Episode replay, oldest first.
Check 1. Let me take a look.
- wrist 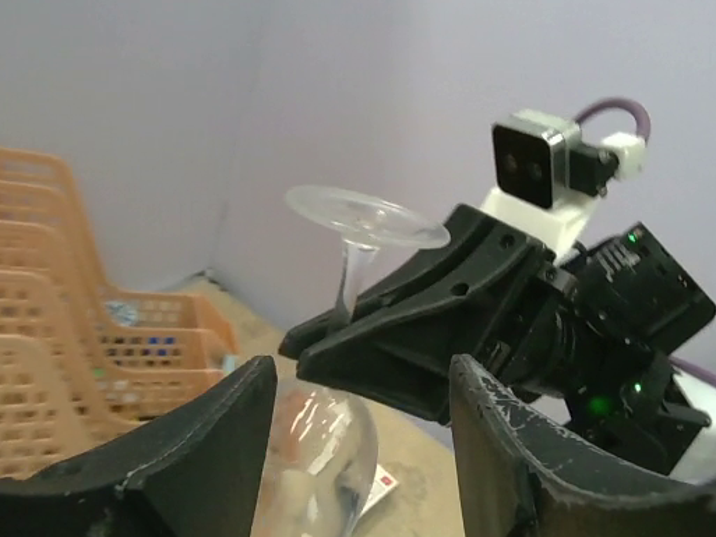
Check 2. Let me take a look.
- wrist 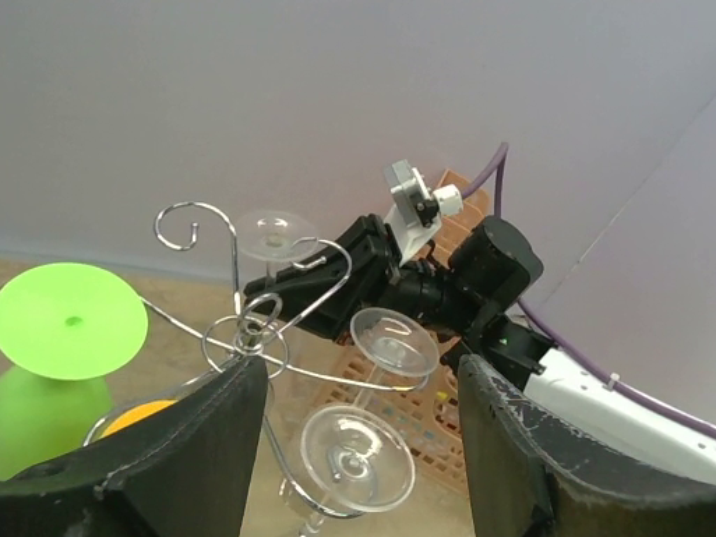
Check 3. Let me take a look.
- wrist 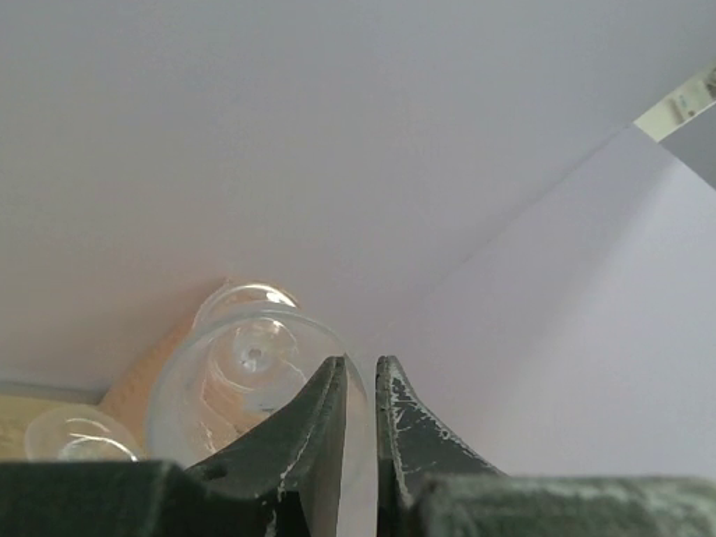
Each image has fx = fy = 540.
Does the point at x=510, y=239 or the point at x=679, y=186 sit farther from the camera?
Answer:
The point at x=510, y=239, it's more distant.
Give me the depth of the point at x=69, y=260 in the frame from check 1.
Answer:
That's 54.5 centimetres.
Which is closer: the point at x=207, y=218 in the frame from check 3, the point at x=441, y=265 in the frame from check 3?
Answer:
The point at x=207, y=218 in the frame from check 3.
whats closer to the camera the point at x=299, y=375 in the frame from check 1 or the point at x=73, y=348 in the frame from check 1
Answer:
Going with the point at x=299, y=375 in the frame from check 1.
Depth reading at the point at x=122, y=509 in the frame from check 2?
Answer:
It's about 6.7 centimetres away.
